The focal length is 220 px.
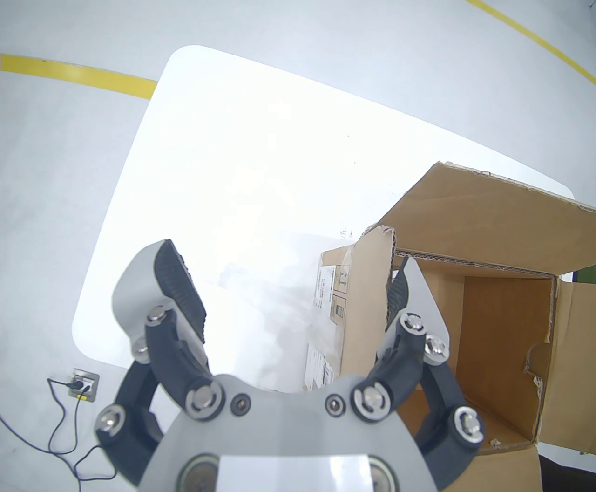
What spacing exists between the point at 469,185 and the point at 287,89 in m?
0.397

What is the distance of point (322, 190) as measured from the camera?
41.1 cm

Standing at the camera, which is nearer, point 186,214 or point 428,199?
point 428,199

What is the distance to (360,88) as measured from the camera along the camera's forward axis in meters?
0.477

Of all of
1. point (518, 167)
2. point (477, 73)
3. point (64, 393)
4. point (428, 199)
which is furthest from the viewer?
point (477, 73)

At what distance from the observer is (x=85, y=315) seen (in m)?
0.346

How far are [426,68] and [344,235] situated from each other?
0.493m

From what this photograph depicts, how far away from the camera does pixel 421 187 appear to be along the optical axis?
156mm

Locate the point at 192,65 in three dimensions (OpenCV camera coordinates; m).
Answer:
(-0.182, -0.342, 0.398)

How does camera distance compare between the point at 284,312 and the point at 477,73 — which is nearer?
the point at 284,312

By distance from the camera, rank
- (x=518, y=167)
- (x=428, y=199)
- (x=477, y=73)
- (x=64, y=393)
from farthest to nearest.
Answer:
1. (x=477, y=73)
2. (x=518, y=167)
3. (x=64, y=393)
4. (x=428, y=199)

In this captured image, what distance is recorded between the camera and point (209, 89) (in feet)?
1.308

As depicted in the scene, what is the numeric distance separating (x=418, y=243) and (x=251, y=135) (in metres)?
0.334

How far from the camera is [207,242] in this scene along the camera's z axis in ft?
1.240

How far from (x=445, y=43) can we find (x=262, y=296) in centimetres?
80.1

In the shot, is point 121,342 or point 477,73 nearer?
point 121,342

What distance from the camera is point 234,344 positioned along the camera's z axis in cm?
37.1

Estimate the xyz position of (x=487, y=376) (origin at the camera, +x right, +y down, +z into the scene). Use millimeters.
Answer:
(328, 212, 344)

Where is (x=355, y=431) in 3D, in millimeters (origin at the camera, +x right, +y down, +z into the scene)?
(16, 44, 52)

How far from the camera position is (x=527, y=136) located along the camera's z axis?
0.509m

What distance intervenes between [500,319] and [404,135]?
0.376 meters

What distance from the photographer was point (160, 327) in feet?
0.255

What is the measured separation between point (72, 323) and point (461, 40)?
1.116 m
